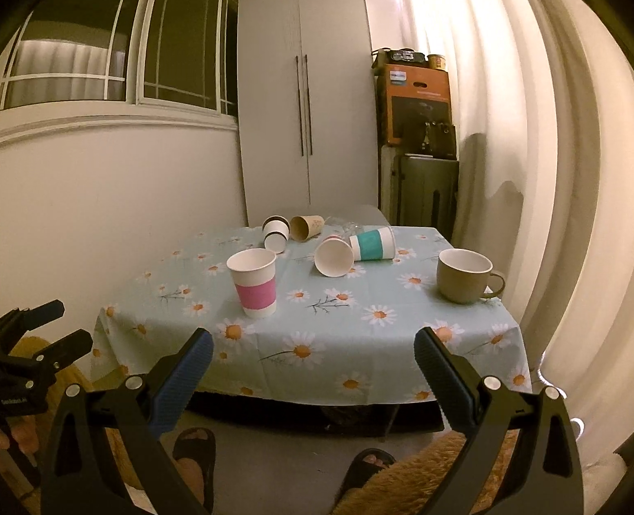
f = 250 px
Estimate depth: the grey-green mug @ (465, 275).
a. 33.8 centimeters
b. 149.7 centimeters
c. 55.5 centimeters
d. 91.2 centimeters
a.
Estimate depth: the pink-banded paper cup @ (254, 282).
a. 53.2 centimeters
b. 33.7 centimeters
b.
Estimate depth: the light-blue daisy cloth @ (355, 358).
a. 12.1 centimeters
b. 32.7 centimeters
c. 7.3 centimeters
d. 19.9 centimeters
b.
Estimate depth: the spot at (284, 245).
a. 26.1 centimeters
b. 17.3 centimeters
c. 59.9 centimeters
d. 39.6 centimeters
c.
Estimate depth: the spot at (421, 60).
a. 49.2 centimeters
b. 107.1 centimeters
b.
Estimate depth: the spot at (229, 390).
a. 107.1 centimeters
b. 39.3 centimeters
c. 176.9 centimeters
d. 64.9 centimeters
b.
